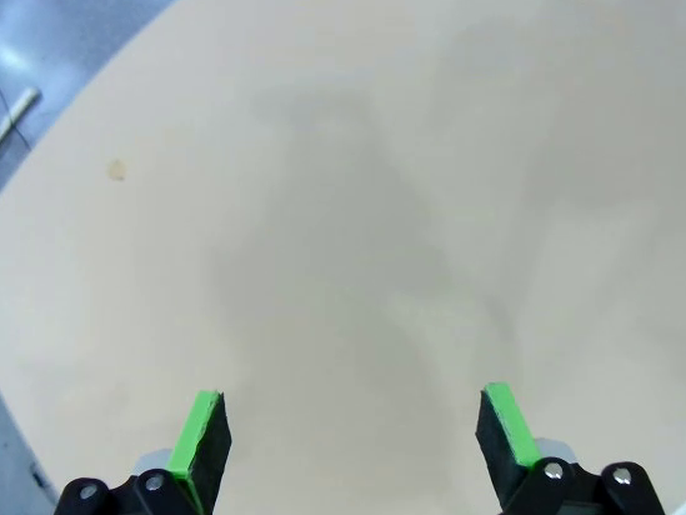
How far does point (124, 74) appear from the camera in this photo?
1.127 feet

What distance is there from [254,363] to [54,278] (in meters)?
0.203

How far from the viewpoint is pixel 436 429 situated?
282mm

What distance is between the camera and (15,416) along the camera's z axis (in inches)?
13.65

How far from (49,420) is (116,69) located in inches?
12.75

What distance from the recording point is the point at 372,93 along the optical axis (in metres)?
0.303

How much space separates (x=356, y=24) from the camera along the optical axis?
30.9 centimetres

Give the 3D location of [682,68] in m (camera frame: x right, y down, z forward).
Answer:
(0.267, -0.153, 0.263)

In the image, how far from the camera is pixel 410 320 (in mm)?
290

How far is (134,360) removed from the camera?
323 mm

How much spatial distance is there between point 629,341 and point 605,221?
0.275 ft

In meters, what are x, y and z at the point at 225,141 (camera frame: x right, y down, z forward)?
(-0.086, -0.085, 0.320)

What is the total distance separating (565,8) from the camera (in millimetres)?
283

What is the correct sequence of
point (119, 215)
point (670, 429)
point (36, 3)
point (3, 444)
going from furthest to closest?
point (36, 3) > point (3, 444) > point (119, 215) > point (670, 429)

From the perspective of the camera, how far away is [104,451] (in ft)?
1.067

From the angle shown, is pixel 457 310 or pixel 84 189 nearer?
pixel 457 310

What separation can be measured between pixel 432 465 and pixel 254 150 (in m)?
0.253

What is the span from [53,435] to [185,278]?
8.43 inches

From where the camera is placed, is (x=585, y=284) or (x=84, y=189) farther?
(x=84, y=189)

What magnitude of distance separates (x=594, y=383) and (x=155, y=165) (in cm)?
35.8

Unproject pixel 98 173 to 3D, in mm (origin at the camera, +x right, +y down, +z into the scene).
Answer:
(-206, -72, 340)

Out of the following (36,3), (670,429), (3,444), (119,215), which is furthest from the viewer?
(36,3)

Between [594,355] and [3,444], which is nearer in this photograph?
[594,355]
